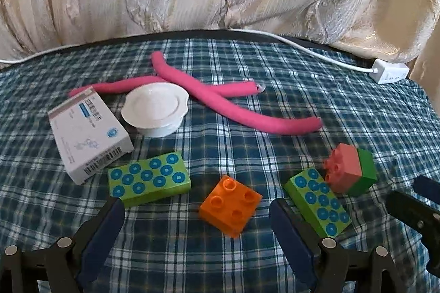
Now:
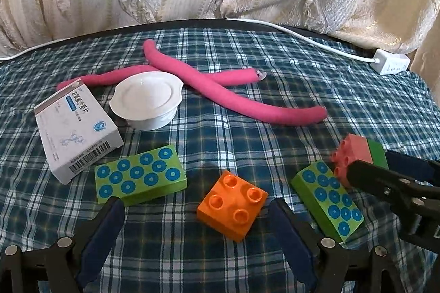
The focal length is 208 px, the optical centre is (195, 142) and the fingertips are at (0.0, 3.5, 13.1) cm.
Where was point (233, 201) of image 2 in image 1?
[231, 202]
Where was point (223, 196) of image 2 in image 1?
[222, 197]
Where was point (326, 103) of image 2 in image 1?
[322, 113]
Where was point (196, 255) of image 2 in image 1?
[198, 248]
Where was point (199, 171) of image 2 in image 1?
[202, 175]
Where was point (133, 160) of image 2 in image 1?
[143, 164]
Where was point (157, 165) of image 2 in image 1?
[164, 169]
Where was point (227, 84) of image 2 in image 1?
[229, 95]
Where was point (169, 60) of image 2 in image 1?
[175, 72]
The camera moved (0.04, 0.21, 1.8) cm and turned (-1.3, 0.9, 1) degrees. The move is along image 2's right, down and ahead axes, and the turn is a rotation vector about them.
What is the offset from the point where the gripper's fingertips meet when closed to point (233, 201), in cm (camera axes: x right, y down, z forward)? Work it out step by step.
Match in image 1: (231, 202)
Lens distortion: small
Corrected for the turn = (231, 202) rotated by (1.3, -0.9, -1) degrees = (228, 196)
Shift in x = 228 - 233 = -5 px, too small to triangulate
Estimated depth: about 11.5 cm
Right of the camera: about 2.2 cm
Down from the camera: about 3.4 cm
Offset = (right, down, depth) - fingertips = (2.2, 3.4, 11.5) - (0.0, 3.5, 13.1) = (2.2, -0.1, -1.6) cm
Between the fingers? maybe
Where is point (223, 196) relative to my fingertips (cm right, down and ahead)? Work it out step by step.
Match in image 1: (222, 197)
Lens distortion: small
Corrected for the turn = (222, 197) rotated by (1.3, -0.9, -1) degrees = (219, 191)
Shift in y = 191 - 196 = -5 px, too small to triangulate
Estimated depth: about 11.7 cm
Right of the camera = (x - centre x) * depth / focal length = (223 - 195) * 11.7 / 208 = 1.6 cm
Down from the camera = (y - centre y) * depth / focal length = (196 - 142) * 11.7 / 208 = 3.0 cm
Offset = (right, down, depth) - fingertips = (1.6, 3.0, 11.7) - (0.0, 3.5, 13.1) = (1.6, -0.5, -1.4) cm
Between the fingers? yes
